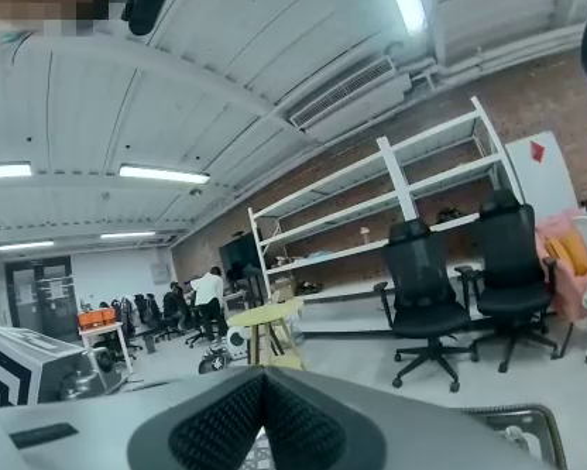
Query: Compared with pixel 450,263, is pixel 199,256 closer to the camera? Answer yes or no.
Result: no
Query: Pixel 123,232 and pixel 415,266: which one is nearer to the camera? Answer in a sentence.
Result: That's pixel 415,266.
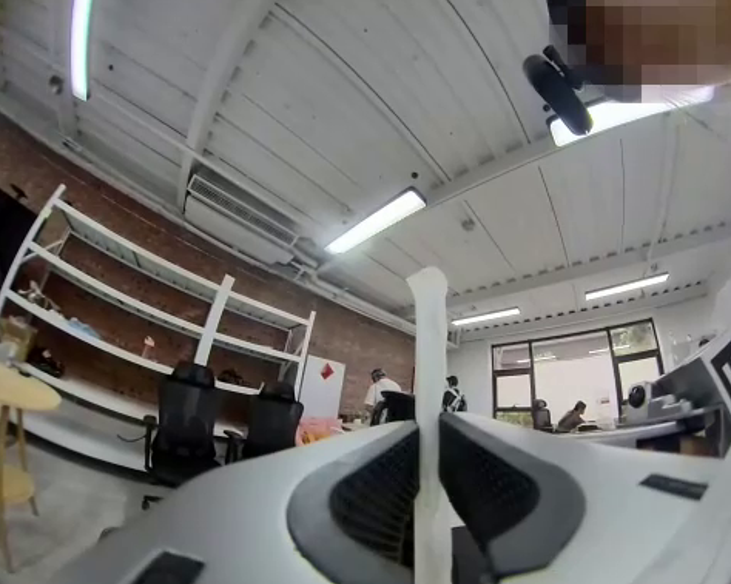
Query: Compared with pixel 236,140, is pixel 221,359 closer to the camera? Answer yes or no.
Result: no
Query: Pixel 503,398 and pixel 580,248: which one is nearer to the camera? Answer in a sentence.
Result: That's pixel 580,248.
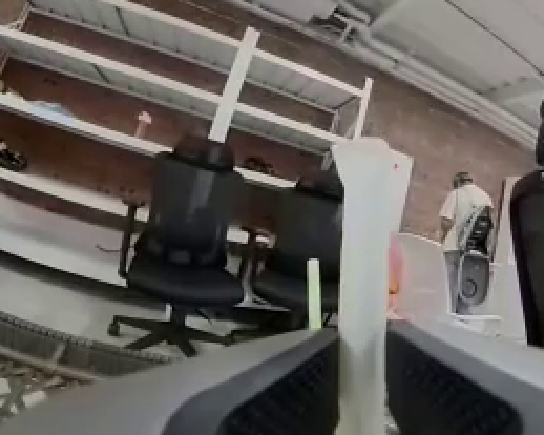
Query: Compared with pixel 185,36, is pixel 274,192 closer to the camera? Answer yes or no.
Result: no
Query: Pixel 494,30 and pixel 423,181: which one is nearer to the camera? Answer in a sentence.
Result: That's pixel 494,30.
